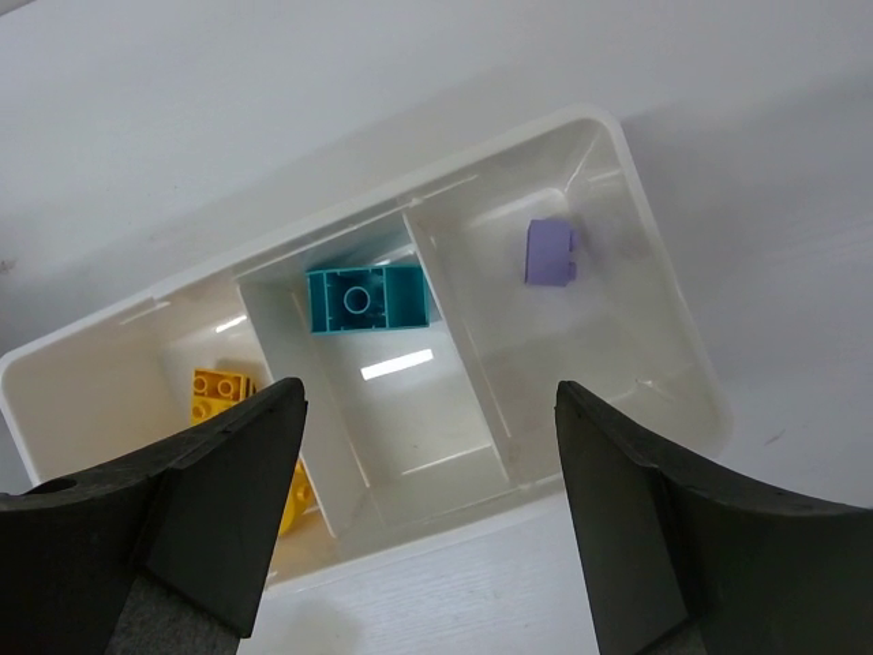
Listing the teal plastic brick near 371,296 and the square purple brick near 550,266 by position from left to right, someone accidentally reversed the order. Which ended up last, the teal plastic brick near 371,296 or the square purple brick near 550,266?
The teal plastic brick.

If a robot mixed up left and right and fetched what it thought was the left one of the square purple brick near 550,266 and the teal plastic brick near 371,296 in this image, which would it bring, the teal plastic brick near 371,296 or the square purple brick near 550,266?
The square purple brick.

